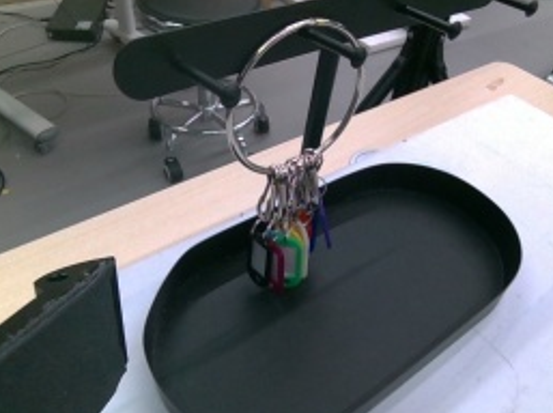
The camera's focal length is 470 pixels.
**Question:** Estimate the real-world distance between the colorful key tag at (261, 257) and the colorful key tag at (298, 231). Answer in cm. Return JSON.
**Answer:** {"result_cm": 3.0}

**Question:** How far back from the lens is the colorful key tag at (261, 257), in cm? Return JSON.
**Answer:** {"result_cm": 31.1}

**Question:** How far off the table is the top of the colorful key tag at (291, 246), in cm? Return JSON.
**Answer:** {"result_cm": 6.8}

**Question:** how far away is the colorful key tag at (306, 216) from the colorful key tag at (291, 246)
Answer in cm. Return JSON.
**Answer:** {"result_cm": 2.2}

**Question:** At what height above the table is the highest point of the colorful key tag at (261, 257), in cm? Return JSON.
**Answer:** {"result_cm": 6.7}

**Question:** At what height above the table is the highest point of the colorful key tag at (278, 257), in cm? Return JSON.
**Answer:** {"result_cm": 5.6}

